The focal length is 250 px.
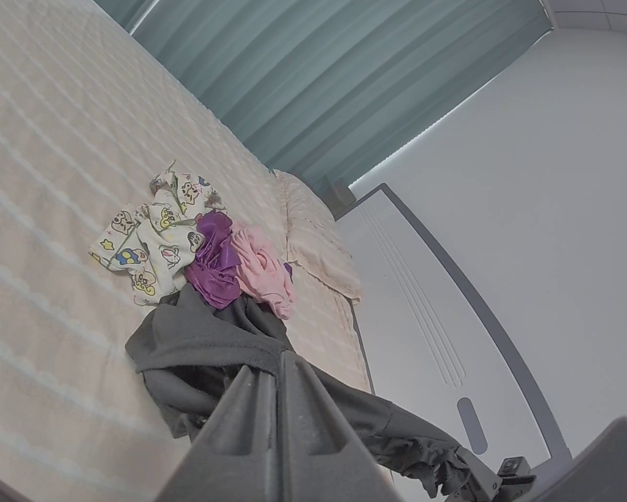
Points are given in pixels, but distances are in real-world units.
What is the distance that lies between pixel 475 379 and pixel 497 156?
994mm

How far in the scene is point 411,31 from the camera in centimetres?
117.7

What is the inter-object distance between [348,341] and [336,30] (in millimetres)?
1622

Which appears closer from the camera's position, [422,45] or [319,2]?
[319,2]

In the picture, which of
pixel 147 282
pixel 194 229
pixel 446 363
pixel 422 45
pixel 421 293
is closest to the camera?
pixel 147 282

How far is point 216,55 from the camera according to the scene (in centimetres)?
114.2

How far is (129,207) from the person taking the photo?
374 millimetres

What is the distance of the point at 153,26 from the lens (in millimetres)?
948

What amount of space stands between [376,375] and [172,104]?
1.218 metres

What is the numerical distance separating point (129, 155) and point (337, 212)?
1.280 meters

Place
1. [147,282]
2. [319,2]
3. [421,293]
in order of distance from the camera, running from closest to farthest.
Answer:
1. [147,282]
2. [421,293]
3. [319,2]

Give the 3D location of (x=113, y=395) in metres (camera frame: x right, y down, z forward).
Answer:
(-0.228, 0.181, 0.218)

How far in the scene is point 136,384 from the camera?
9.86 inches

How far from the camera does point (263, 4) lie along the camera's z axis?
3.288ft

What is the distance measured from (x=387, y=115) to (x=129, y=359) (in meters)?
1.791

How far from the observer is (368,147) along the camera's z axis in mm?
1645

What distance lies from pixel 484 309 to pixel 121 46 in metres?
1.662

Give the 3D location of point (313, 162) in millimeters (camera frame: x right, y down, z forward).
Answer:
(12, -610, 1664)

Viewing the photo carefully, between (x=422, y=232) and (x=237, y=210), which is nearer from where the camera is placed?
(x=237, y=210)

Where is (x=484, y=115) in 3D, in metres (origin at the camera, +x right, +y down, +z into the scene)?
(1.053, -0.767, 1.231)

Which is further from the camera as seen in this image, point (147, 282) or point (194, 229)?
point (194, 229)

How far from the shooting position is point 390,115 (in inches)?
59.51

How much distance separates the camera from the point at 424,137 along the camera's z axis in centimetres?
152.9
